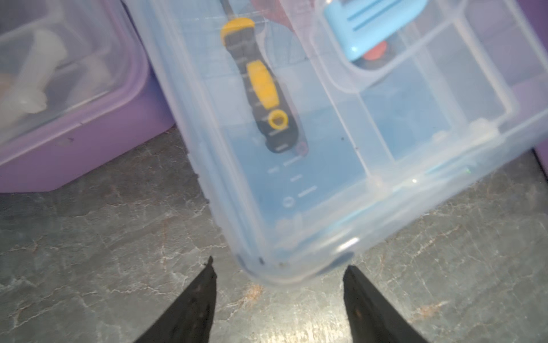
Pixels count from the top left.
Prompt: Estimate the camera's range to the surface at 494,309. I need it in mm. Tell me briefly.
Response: The range from the camera to the surface at 494,309 is 187 mm.

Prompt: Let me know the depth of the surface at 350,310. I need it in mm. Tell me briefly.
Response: In camera coordinates, the surface at 350,310 has a depth of 88 mm.

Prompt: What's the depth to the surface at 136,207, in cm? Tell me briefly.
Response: The distance from the camera to the surface at 136,207 is 17.7 cm.

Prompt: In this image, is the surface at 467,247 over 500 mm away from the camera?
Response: nope

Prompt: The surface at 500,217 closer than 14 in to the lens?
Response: yep

